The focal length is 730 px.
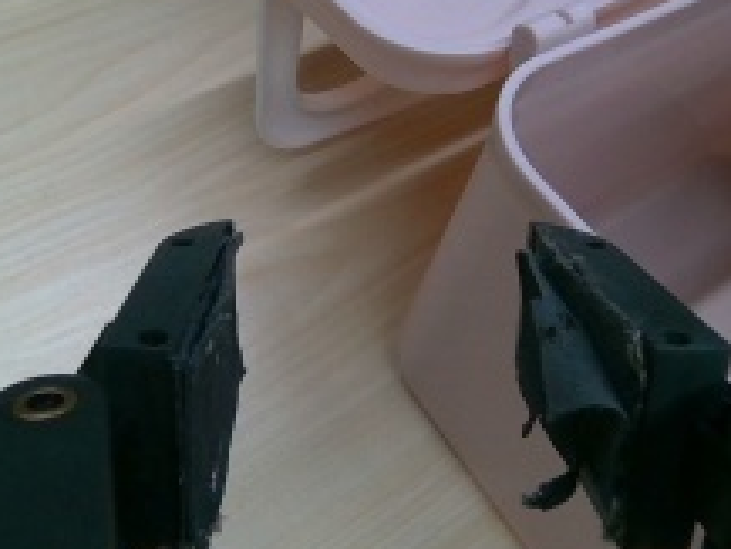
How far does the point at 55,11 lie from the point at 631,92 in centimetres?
25.0

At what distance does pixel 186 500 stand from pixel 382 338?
193mm

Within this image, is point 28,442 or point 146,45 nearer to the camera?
point 28,442

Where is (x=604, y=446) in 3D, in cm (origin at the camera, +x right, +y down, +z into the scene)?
(2.6, 1.9, 8.2)

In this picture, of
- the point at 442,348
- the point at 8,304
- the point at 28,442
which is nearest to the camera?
the point at 28,442

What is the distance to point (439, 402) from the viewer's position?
0.786 feet

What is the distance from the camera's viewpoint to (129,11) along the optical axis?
327 millimetres

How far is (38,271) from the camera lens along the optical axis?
0.256 m

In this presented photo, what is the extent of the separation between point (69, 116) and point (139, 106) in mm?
29

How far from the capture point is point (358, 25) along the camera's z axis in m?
0.179

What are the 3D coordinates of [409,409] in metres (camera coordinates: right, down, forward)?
(0.015, 0.046, 0.256)

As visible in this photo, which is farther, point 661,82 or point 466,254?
point 661,82

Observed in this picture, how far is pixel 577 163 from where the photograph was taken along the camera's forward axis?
0.244 metres

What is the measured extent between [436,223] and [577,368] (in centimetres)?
21.3

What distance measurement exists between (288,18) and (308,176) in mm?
82

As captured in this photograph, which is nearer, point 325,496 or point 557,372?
point 557,372

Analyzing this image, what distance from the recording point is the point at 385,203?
298mm

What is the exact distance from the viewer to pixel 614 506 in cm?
8.2

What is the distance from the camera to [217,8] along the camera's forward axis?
1.108 feet

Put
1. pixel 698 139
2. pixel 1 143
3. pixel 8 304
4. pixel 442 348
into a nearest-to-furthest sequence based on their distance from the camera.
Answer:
pixel 442 348
pixel 8 304
pixel 1 143
pixel 698 139

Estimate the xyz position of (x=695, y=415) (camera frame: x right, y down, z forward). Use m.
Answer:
(0.034, 0.014, 0.078)

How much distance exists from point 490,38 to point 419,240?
0.121m

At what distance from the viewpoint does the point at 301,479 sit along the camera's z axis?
9.33 inches
